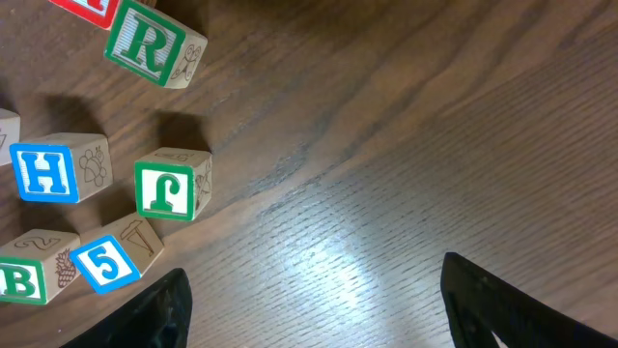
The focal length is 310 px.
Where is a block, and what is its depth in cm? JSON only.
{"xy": [61, 160], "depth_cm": 15.2}
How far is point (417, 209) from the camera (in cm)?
19.2
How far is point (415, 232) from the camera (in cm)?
19.7
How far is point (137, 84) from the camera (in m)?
0.171
